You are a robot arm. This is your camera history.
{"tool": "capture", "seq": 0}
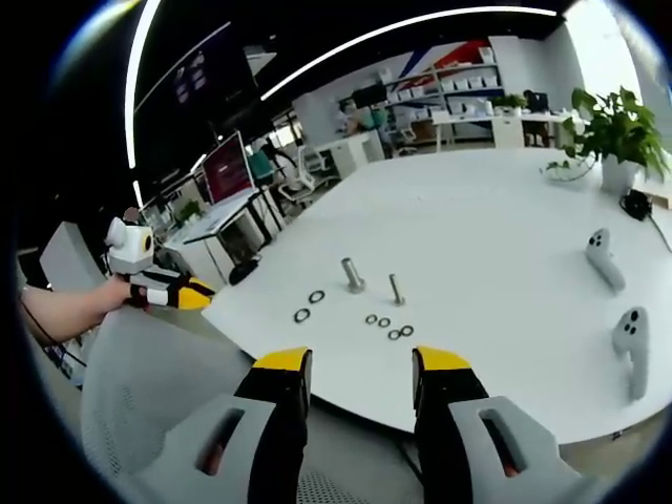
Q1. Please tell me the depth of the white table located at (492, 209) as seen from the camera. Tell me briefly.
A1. Around 0.471 m.

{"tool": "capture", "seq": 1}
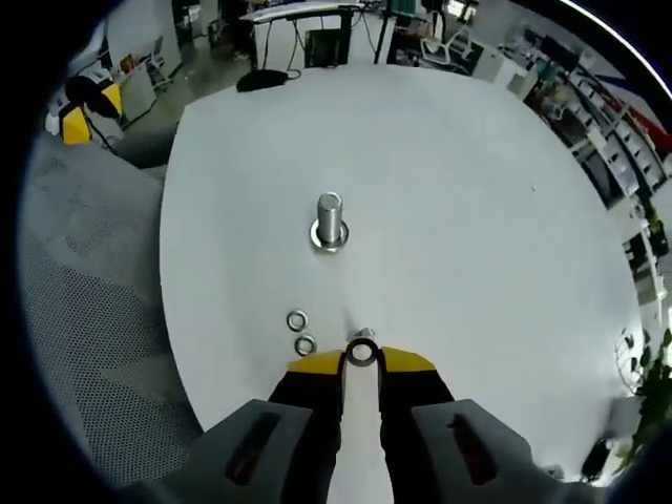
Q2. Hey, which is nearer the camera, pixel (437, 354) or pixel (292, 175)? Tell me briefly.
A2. Pixel (437, 354) is nearer the lens.

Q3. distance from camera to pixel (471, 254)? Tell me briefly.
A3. 0.238 m, roughly.

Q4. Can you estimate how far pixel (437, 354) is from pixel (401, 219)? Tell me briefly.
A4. 0.149 m or so.

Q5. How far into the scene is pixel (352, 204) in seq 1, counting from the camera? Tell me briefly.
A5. The depth is 0.245 m.

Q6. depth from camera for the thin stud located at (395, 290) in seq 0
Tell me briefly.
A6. The thin stud located at (395, 290) in seq 0 sits about 0.336 m away.

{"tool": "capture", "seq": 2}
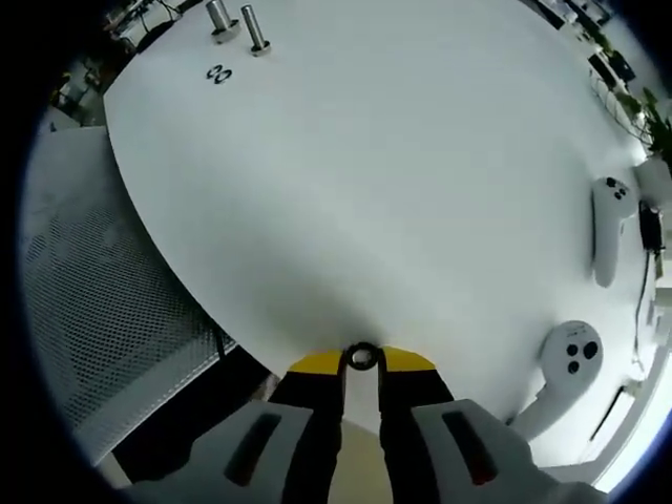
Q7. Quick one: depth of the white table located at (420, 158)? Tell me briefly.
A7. That's 0.131 m.

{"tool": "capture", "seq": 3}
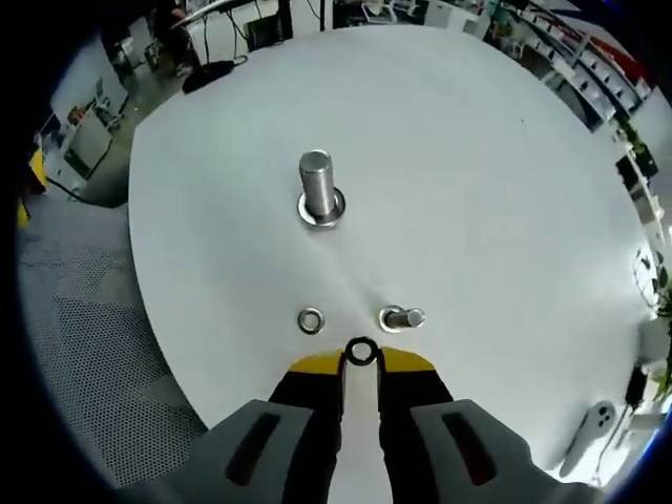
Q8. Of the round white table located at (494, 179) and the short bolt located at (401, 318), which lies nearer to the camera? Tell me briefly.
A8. The short bolt, by the look of it.

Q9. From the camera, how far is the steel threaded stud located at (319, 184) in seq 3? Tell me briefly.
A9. Around 0.127 m.

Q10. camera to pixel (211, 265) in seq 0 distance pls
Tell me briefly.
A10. I'd say 1.906 m.

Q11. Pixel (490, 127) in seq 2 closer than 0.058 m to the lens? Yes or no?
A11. no

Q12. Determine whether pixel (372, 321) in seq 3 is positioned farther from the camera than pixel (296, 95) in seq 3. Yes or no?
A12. no

